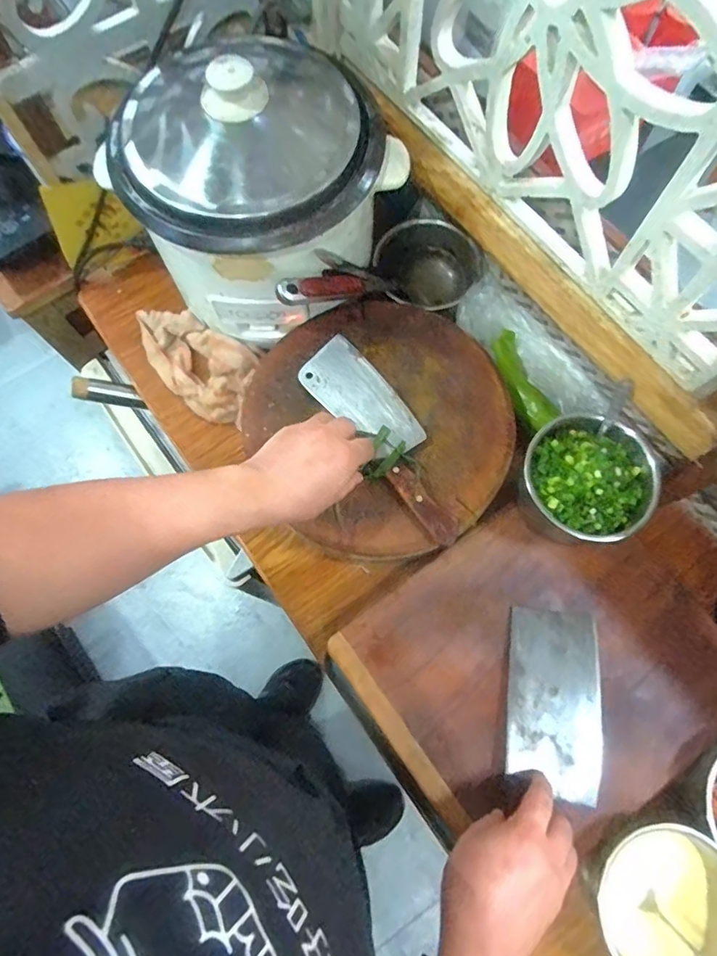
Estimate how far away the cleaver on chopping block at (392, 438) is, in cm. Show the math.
Endpoints: (320, 349), (457, 536)
Real size ≈ 25.3 cm
Apparent size = sqrt((457 - 320)^2 + (536 - 349)^2) = 232 px
Focal length ≈ 530 px
Depth = focal length * real size / apparent size = 530 * 25.3 / 232 = 57.8 cm
